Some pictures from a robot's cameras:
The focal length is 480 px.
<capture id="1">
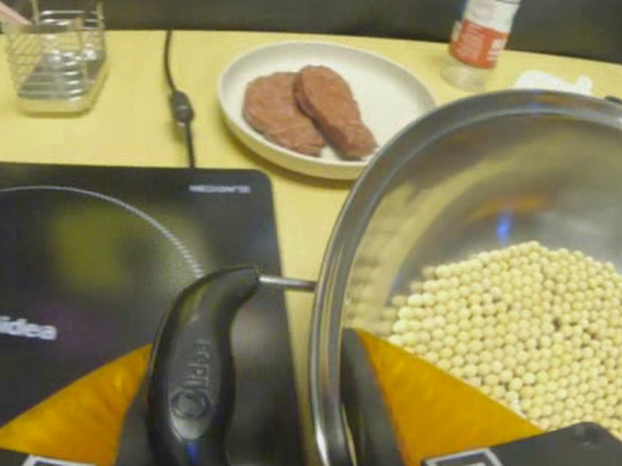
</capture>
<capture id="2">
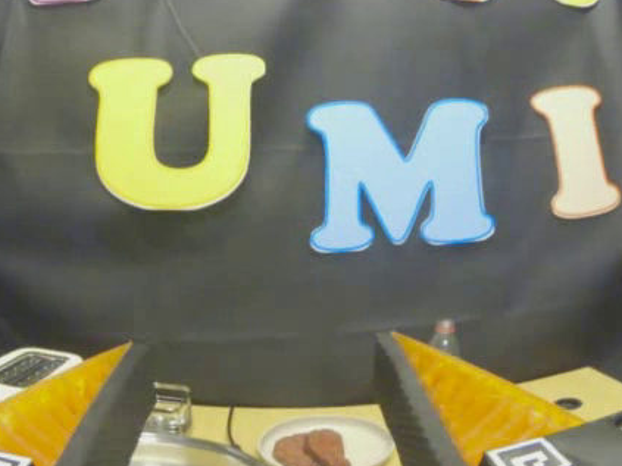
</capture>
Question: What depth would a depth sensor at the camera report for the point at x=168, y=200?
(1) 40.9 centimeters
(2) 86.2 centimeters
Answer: (2) 86.2 centimeters

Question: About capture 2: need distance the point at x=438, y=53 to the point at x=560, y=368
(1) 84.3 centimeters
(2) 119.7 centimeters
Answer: (1) 84.3 centimeters

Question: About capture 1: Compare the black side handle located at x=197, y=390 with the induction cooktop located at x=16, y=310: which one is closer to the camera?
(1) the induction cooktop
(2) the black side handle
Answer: (2) the black side handle

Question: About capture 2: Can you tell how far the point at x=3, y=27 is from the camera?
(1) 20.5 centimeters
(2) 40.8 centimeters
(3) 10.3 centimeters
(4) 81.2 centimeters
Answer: (4) 81.2 centimeters

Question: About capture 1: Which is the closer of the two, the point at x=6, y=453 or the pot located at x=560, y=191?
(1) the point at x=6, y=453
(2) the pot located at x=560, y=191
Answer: (1) the point at x=6, y=453

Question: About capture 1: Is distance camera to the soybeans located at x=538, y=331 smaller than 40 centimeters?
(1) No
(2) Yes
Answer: (2) Yes

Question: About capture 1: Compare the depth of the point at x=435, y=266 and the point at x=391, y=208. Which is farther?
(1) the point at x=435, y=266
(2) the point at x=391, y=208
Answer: (1) the point at x=435, y=266

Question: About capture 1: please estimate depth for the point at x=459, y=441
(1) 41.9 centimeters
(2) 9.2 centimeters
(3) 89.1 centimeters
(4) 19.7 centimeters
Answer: (2) 9.2 centimeters

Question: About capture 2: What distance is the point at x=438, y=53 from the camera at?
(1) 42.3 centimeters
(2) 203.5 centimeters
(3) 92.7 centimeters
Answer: (3) 92.7 centimeters

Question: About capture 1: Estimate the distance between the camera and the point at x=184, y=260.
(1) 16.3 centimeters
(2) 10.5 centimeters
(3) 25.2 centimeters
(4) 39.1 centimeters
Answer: (3) 25.2 centimeters

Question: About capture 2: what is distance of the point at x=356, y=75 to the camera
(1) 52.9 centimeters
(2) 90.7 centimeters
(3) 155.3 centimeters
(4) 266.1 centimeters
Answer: (2) 90.7 centimeters

